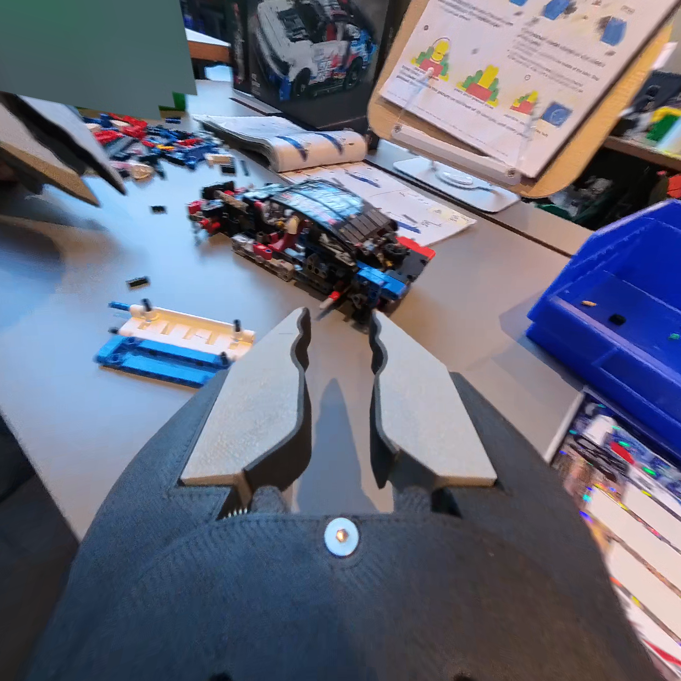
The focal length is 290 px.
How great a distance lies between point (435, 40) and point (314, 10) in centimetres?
27.2

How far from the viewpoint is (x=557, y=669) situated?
1.46 inches

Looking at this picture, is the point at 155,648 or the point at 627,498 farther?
the point at 627,498

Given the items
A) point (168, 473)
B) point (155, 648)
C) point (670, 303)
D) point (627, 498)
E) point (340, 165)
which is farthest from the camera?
point (340, 165)

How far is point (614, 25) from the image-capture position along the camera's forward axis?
0.36 m

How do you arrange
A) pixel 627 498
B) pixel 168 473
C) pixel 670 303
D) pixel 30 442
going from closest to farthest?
pixel 168 473, pixel 30 442, pixel 627 498, pixel 670 303

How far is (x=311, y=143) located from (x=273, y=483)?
0.52 meters

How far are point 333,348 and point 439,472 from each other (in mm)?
171

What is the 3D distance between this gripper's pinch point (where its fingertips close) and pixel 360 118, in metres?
0.60

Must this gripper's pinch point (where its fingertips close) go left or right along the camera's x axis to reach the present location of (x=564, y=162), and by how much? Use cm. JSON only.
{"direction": "right", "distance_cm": 31.4}

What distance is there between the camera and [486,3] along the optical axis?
0.41 meters

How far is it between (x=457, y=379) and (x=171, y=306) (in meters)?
0.23

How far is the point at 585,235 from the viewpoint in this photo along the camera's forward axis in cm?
50.8

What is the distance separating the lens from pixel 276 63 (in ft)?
2.11

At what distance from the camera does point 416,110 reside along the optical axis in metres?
0.46

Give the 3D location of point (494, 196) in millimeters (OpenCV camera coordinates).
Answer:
(296, -277, 549)

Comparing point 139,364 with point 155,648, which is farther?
point 139,364

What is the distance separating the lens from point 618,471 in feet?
0.66

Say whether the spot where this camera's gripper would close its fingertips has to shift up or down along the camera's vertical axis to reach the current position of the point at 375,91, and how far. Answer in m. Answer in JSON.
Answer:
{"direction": "up", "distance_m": 0.404}

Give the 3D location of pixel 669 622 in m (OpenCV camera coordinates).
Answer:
(0.170, 0.146, 0.148)

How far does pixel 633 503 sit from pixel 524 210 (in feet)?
1.70

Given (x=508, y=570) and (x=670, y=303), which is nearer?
(x=508, y=570)

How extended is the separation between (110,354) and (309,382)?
13.0cm

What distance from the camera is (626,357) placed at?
0.705ft

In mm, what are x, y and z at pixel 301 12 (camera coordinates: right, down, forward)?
(-76, -637, 554)

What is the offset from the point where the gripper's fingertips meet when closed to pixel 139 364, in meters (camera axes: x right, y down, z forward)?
(-0.128, 0.029, 0.031)

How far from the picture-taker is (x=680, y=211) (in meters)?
0.35
